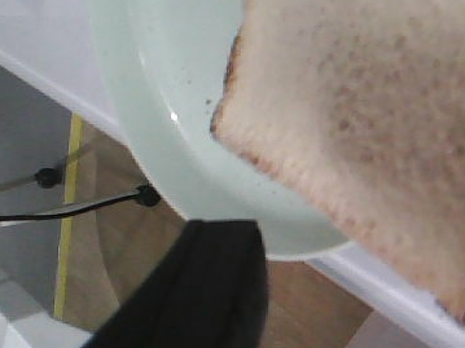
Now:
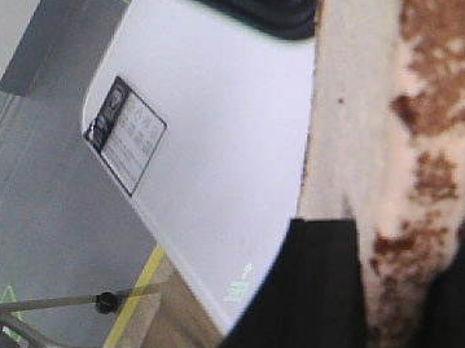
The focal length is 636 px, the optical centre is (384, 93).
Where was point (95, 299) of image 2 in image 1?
[35, 178]
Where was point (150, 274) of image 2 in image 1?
[78, 138]
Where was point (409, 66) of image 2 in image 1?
moved
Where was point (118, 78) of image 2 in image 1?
out of view
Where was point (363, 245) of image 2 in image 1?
moved
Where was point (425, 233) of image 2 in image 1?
moved
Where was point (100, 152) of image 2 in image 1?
out of view
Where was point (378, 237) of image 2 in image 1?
moved
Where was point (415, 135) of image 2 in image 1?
moved
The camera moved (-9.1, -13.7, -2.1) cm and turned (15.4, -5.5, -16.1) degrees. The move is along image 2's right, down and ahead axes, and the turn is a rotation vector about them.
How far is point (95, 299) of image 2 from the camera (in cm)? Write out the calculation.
In image 1: (35, 178)
Lens distortion: small
Without the rotation = (35, 178) rotated by (-15.4, 5.5, 16.1) degrees = (61, 256)
Parallax in y = 256 − 299 = -43 px
Pixels from centre = 256 − 93 = 163 px
Depth = (focal length × move down − pixels from centre × move ahead) ÷ parallax = (636 × (-13.7) − 163 × (-2.1)) ÷ (-43) = (-8713.2 − (-342.3)) ÷ (-43) = -8370.9 ÷ (-43) = 194.7 cm
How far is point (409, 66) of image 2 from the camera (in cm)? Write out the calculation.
In image 1: it moved, so can't triangulate
Depth ≈ 7.7 cm
